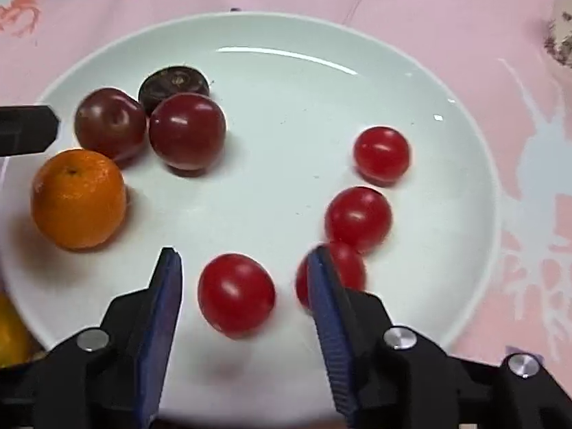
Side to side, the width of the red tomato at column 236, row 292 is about 32 millimeters.
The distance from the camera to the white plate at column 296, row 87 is 270 millimeters.
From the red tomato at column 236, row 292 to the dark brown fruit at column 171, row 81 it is 140 millimeters.
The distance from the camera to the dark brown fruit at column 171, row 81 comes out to 246 millimeters.
